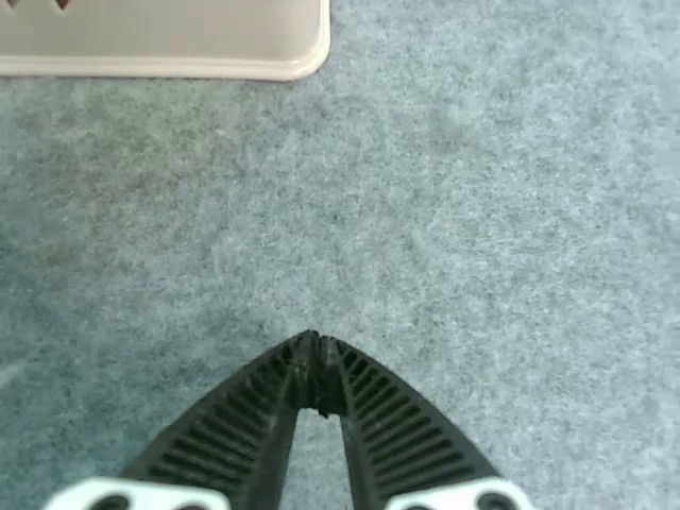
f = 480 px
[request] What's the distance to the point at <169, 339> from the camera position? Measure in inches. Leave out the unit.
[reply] 5.9
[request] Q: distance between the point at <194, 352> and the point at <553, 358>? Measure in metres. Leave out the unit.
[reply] 0.114
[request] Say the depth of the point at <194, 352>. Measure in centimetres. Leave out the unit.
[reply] 14.9
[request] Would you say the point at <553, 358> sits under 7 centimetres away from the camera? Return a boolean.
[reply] false
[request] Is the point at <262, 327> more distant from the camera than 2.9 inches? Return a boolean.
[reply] true
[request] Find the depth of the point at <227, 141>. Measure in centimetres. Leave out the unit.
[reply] 17.3
